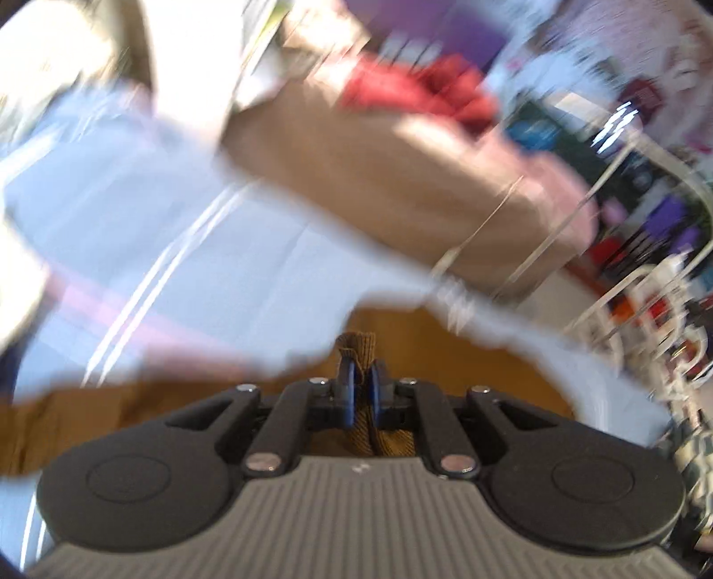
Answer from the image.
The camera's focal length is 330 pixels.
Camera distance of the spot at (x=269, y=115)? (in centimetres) 88.8
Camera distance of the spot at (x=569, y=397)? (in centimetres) 38.0
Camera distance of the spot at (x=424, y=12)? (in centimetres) 118.3
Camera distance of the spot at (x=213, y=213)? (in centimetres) 32.9
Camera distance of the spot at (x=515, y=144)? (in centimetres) 121.3
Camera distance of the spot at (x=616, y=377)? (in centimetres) 46.1
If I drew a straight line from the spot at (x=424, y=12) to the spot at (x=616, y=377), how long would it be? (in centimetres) 168.1
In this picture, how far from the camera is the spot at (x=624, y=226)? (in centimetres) 226.5
